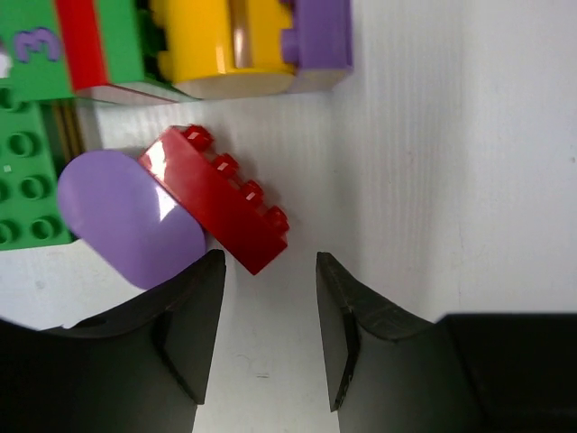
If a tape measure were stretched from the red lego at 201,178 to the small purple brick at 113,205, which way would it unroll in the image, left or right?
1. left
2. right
1.
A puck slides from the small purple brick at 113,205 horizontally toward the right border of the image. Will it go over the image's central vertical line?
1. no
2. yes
2.
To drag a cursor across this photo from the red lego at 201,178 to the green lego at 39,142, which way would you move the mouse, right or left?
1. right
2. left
2.
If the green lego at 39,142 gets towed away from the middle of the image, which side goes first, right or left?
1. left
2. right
1.
